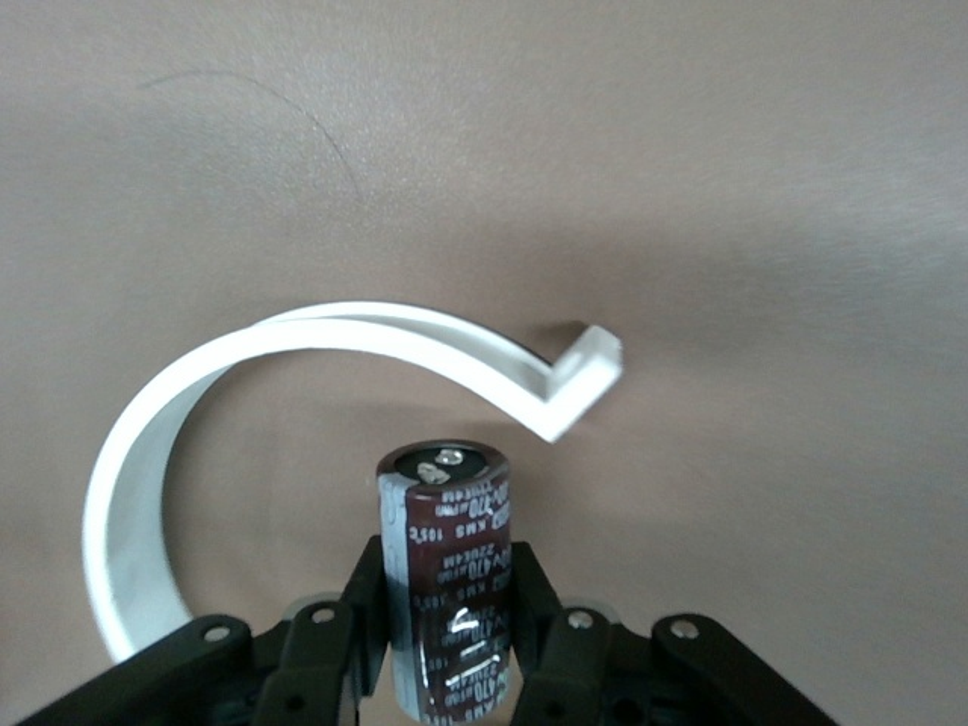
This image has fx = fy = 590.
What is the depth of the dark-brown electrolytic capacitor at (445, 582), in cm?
13.2
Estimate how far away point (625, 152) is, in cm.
14.5
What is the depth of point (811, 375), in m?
0.155
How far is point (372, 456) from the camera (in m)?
0.175
